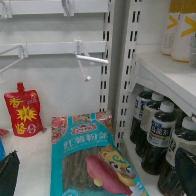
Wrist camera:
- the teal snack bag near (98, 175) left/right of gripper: right
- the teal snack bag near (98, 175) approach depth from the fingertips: 20.8 cm
